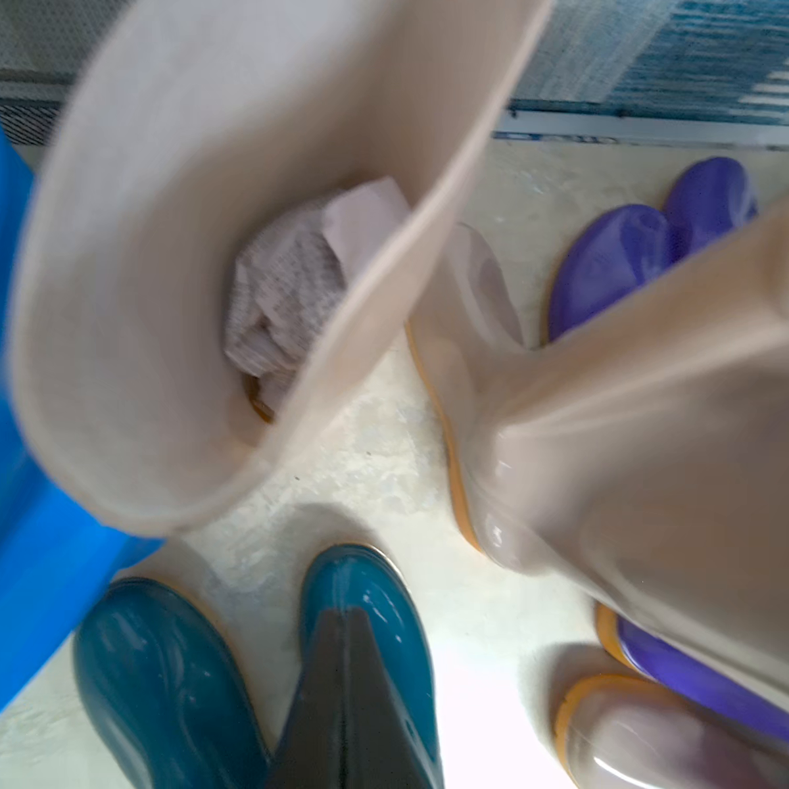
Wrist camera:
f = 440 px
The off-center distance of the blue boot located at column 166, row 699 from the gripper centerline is 10.5 centimeters left.
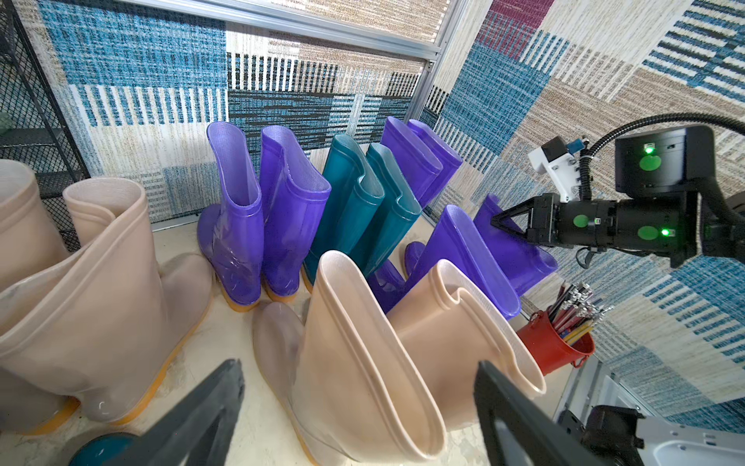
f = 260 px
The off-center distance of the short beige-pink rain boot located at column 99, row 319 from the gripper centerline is 22.4 centimeters left.
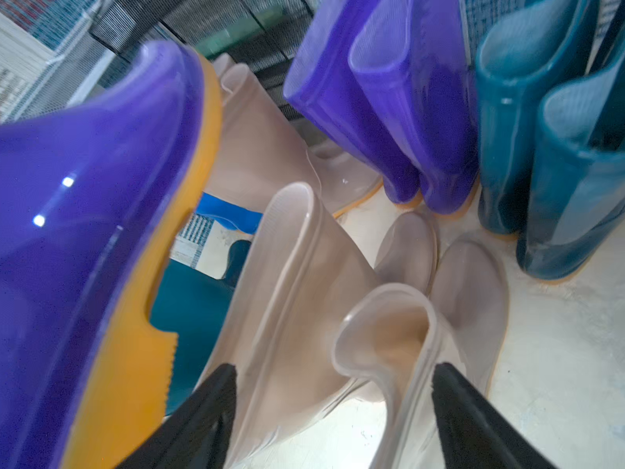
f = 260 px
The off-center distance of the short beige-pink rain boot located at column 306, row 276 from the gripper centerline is 2.0 centimeters left.
